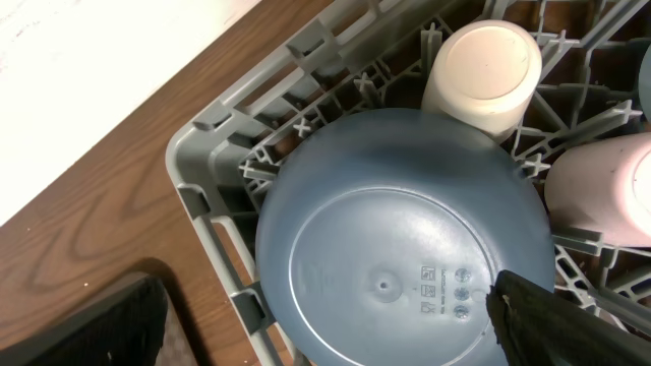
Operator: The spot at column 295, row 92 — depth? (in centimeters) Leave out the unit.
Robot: 29.5
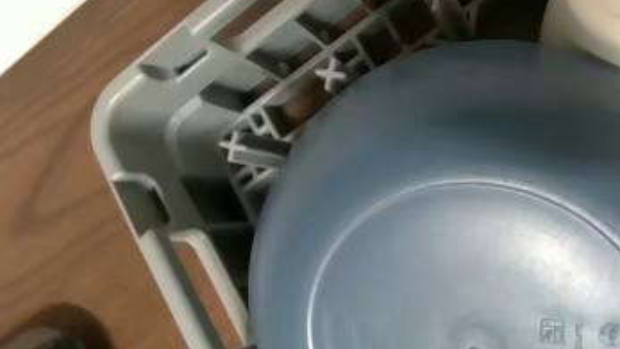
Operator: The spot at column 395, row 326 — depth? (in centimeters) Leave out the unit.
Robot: 19.1
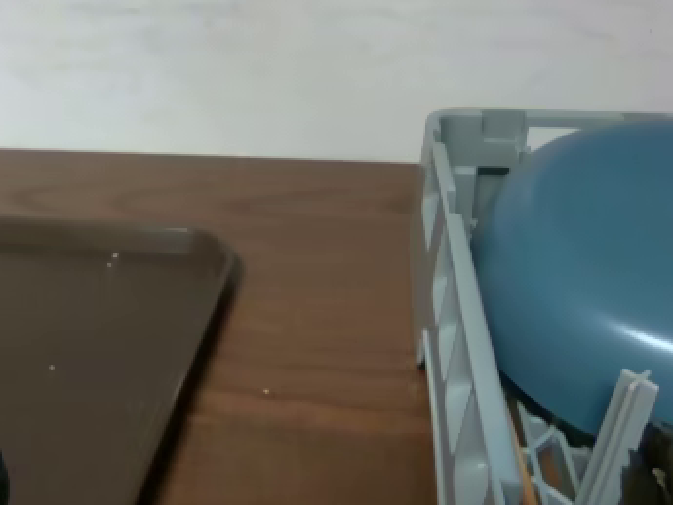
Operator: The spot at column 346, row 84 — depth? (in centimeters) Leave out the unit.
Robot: 58.3
